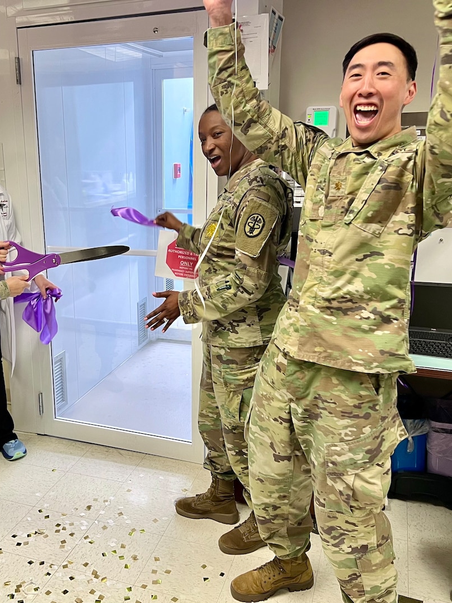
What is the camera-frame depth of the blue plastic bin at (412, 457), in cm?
246.7
